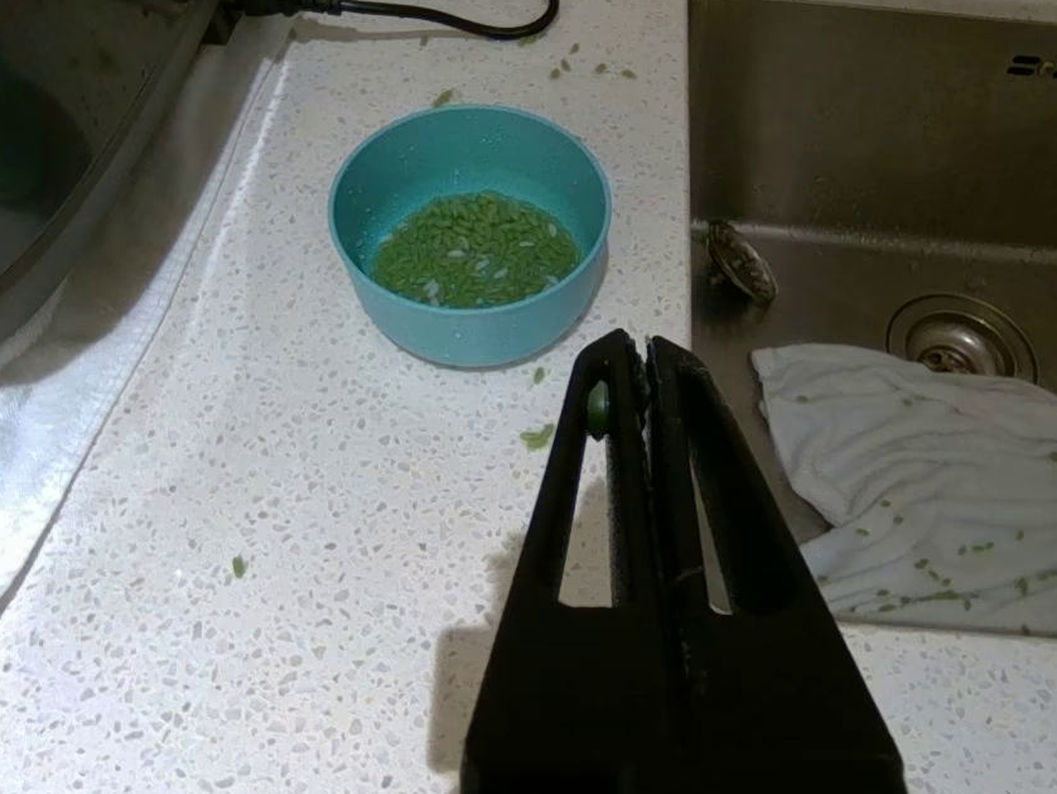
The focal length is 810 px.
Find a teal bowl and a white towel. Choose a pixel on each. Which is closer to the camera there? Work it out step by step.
Teal bowl: at (455, 148), depth ≈ 34.0 cm
White towel: at (1033, 514), depth ≈ 49.0 cm
Compare the depths: 34.0 < 49.0
Answer: teal bowl
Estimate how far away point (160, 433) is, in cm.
30.3
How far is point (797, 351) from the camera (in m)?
0.56
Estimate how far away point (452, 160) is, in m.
0.34
